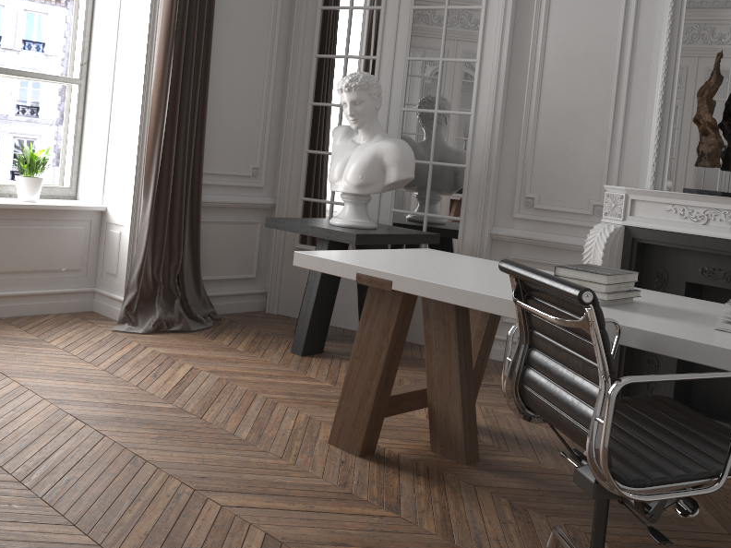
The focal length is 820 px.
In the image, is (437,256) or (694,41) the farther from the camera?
(694,41)

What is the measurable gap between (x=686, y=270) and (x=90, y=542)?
3.17m

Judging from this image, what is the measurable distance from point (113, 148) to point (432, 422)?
2.91 metres

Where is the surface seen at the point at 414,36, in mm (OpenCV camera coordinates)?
(325, -1543, 5196)

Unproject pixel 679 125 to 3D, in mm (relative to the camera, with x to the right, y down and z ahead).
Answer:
(1729, -817, 4506)

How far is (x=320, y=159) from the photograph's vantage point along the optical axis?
558 cm

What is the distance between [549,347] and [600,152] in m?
2.93

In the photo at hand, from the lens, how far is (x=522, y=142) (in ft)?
16.4

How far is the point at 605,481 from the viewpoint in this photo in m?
1.89

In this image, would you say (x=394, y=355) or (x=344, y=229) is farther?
(x=344, y=229)

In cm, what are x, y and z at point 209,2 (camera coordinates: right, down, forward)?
(-99, -172, 499)

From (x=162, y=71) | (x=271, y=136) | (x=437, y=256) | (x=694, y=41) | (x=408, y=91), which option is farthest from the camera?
(x=271, y=136)

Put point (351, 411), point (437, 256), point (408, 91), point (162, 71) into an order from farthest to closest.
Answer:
point (408, 91) > point (162, 71) > point (437, 256) > point (351, 411)

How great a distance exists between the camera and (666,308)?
285cm

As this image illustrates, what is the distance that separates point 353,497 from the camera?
114 inches

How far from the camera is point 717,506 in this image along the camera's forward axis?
322cm

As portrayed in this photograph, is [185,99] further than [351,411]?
Yes

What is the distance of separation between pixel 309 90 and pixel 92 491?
3.50m

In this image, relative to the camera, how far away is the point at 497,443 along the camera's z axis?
363cm

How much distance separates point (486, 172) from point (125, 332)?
238 cm

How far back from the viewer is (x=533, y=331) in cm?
227

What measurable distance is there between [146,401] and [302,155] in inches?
98.1

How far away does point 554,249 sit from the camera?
16.3 feet
